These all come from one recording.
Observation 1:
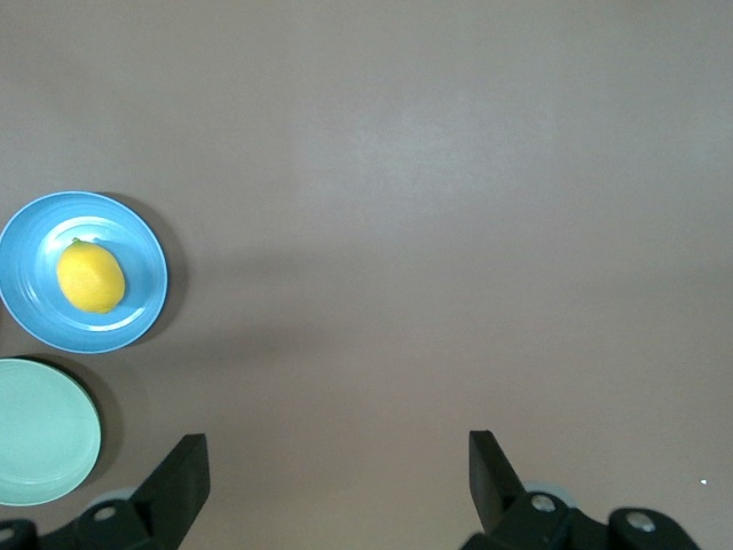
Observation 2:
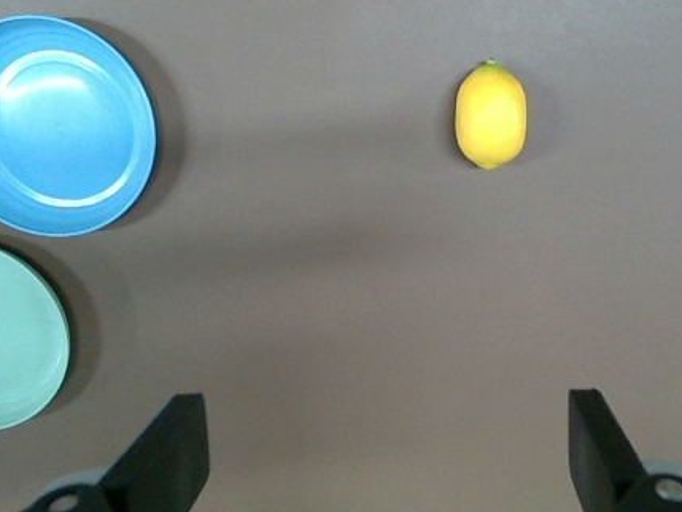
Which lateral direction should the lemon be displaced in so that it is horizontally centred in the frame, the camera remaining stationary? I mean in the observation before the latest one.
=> right
